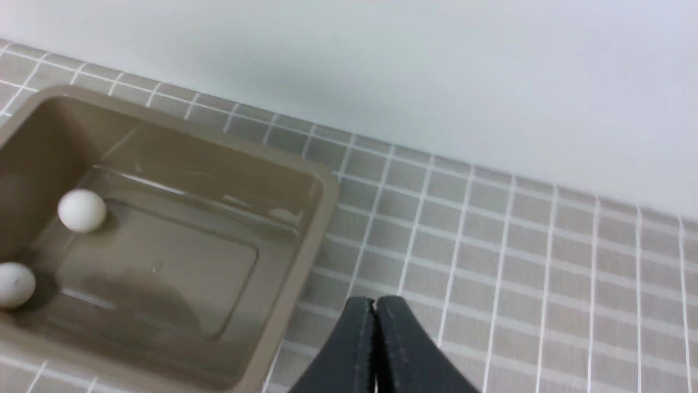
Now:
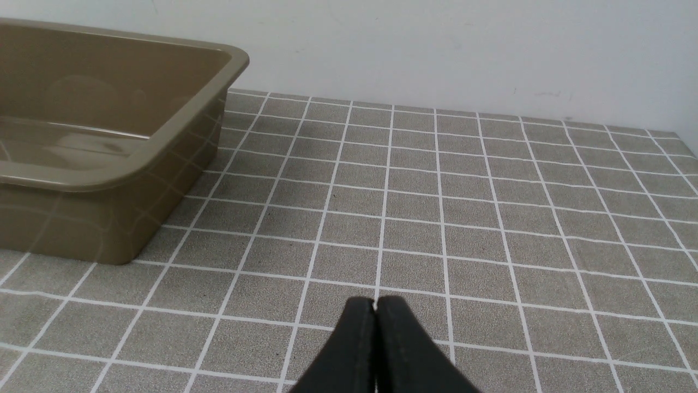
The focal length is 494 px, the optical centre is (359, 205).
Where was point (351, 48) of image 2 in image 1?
[437, 119]
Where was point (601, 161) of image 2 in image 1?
[658, 279]
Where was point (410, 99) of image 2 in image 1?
[488, 163]
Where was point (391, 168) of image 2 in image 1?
[456, 272]
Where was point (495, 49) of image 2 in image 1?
[586, 146]
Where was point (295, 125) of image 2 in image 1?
[372, 196]
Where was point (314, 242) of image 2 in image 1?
hidden
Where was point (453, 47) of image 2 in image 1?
[543, 137]
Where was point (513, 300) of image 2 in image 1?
out of view
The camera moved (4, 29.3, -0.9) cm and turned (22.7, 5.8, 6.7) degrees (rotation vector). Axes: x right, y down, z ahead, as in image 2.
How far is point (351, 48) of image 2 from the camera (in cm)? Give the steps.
Match in image 1: (437, 119)
Lens distortion: small
Without the rotation = (437, 119) rotated by (-22.7, -5.8, -6.7) degrees = (387, 311)
Shift in y = 311 − 48 = 263 px
Pixels from centre = 311 − 205 = 106 px
Depth = (focal length × move down − pixels from centre × move ahead) / shift = (494 × 29.3 − 106 × (-0.9)) / 263 = (14474.2 − (-95.4)) / 263 = 14569.6 / 263 = 55.4 cm
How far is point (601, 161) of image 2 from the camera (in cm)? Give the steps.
Match in image 1: (658, 279)
Lens distortion: small
Without the rotation = (658, 279) rotated by (-22.7, -5.8, -6.7) degrees = (646, 454)
Shift in y = 454 − 161 = 293 px
Pixels from centre = 454 − 205 = 249 px
Depth = (focal length × move down − pixels from centre × move ahead) / shift = (494 × 29.3 − 249 × (-0.9)) / 293 = (14474.2 − (-224.1)) / 293 = 14698.3 / 293 = 50.2 cm
